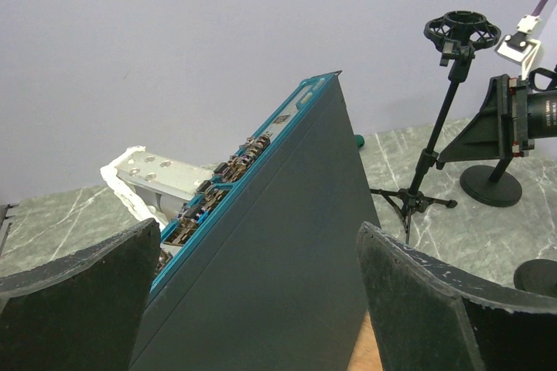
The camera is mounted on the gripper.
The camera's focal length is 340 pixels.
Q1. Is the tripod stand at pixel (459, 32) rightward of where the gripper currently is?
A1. Yep.

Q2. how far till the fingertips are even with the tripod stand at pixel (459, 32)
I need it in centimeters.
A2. Roughly 34.6 cm.

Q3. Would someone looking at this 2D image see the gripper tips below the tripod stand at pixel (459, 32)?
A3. Yep.

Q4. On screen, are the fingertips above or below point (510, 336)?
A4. Above.

